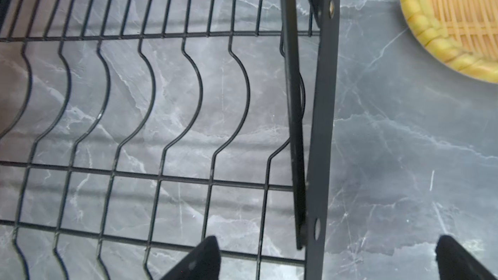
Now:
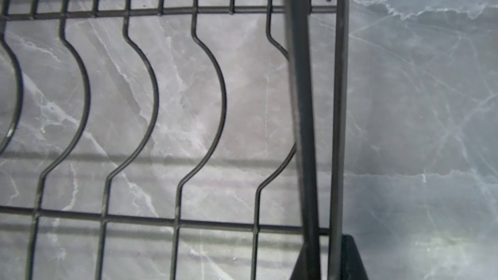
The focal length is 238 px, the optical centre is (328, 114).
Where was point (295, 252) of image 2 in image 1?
[245, 190]
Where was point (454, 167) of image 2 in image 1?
[353, 112]
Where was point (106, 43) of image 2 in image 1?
[112, 61]
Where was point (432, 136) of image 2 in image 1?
[336, 92]
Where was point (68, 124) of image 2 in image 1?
[86, 120]
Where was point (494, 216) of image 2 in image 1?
[383, 143]
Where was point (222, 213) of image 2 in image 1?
[193, 167]
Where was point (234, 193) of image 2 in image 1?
[202, 153]
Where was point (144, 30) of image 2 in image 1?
[138, 49]
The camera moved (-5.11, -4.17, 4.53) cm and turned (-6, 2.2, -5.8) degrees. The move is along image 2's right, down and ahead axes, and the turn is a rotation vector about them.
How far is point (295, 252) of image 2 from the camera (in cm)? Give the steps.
In image 1: (245, 190)
Lens distortion: small, but non-square pixels can throw off triangulation
Estimated depth ~ 12.2 cm
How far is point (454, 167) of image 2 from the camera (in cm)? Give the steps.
In image 1: (353, 112)
Lens distortion: small
With the camera's turn undone = (353, 112) rotated by (6, -2.2, 5.8) degrees = (345, 89)
Shift in x = 345 - 454 = -109 px
Pixels from centre = 345 - 328 = 17 px
Depth = (focal length * move right - pixels from centre * move ahead) / shift = (238 * (-5.11) - 17 * 4.53) / (-109) = (-1216.18 - 77.01) / (-109) = -1293.19 / (-109) = 11.9 cm
